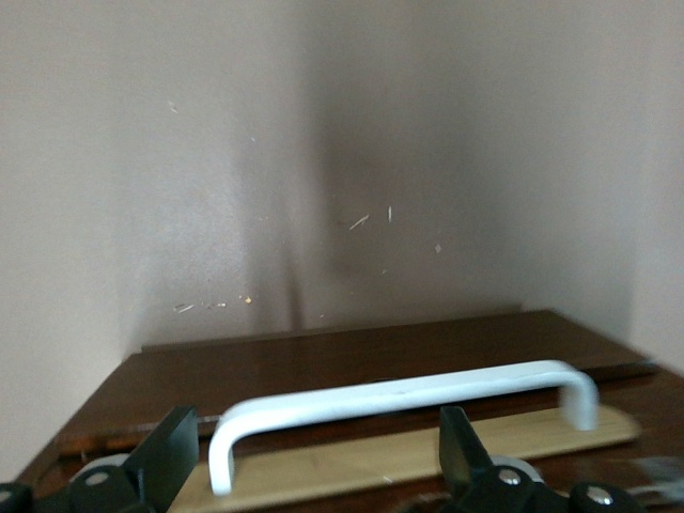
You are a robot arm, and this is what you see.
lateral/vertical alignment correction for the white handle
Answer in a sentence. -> The lateral and vertical move bringing the gripper in line with the white handle is 0.006 meters to the left and 0.004 meters up.
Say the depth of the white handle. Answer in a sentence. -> The white handle lies at roughly 0.162 meters from the camera.
